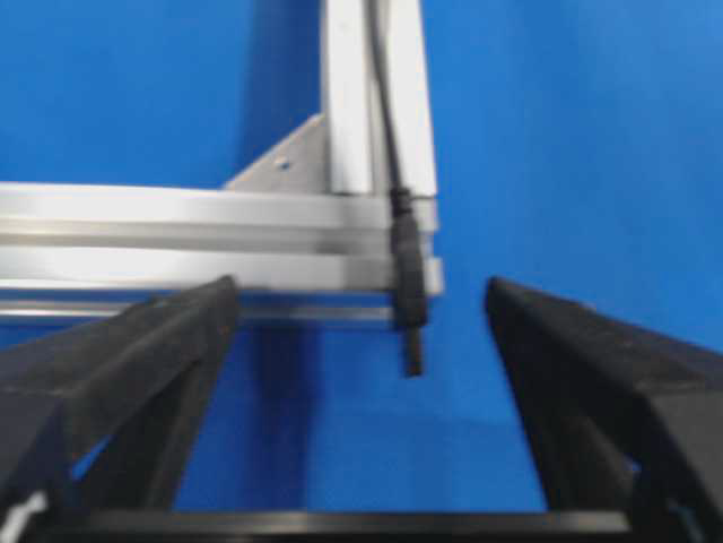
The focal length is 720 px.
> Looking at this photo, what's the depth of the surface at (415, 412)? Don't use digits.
Twenty-one centimetres
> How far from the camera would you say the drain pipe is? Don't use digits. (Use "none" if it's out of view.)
none
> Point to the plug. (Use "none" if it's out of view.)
(409, 284)
